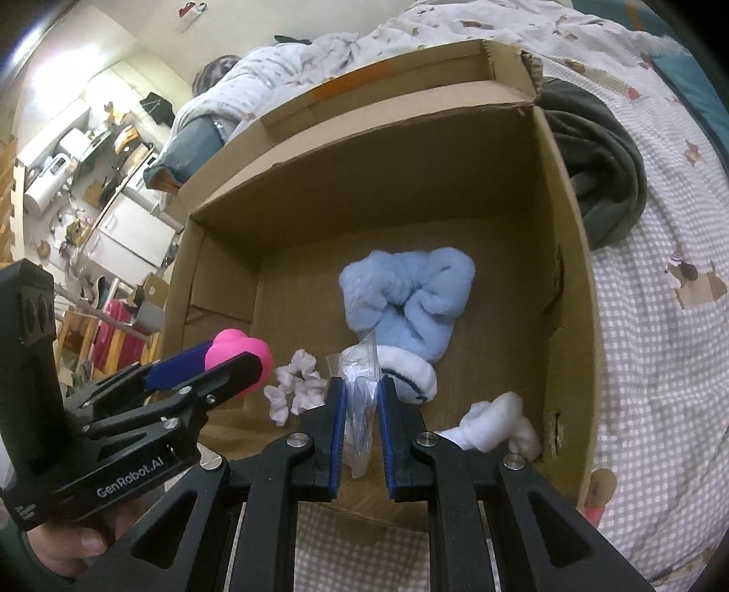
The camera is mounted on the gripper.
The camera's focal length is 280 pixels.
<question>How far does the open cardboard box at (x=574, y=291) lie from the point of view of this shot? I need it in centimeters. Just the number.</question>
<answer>8.8</answer>
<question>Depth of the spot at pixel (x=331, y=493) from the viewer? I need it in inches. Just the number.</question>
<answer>2.6</answer>
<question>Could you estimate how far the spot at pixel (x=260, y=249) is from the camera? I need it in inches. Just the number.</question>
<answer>11.1</answer>
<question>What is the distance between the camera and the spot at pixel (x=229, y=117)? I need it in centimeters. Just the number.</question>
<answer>48.9</answer>
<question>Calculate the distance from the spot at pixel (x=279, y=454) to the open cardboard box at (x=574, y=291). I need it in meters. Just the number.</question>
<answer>0.119</answer>
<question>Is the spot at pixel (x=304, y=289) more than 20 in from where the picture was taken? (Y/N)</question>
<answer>N</answer>
